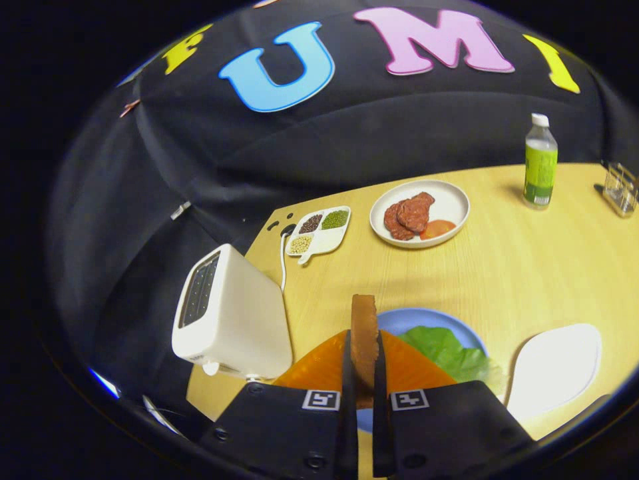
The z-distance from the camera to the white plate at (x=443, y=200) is 40 cm.
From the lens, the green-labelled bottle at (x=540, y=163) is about 19 cm away.
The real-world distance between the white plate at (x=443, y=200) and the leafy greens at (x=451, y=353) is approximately 35 cm.
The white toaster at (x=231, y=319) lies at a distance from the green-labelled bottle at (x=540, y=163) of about 53 cm.
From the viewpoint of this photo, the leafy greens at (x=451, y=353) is 18 cm away.
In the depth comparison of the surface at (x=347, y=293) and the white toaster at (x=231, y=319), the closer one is the white toaster at (x=231, y=319).
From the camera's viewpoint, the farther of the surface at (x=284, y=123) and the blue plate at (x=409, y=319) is the surface at (x=284, y=123).
